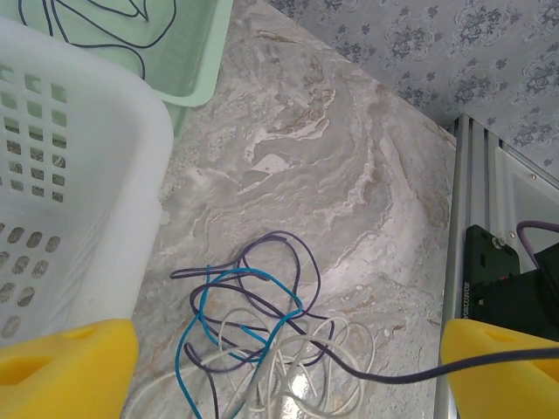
dist the spot at (410, 342) to the spot at (153, 305), in cm? Return JSON.

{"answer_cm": 20.2}

Find the depth of the spot at (510, 348). I need it in cm. Return JSON.

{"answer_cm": 7.1}

What's the camera-distance offset of the spot at (536, 131) beyond the spot at (292, 29), in cm? Return JSON.

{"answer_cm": 7.6}

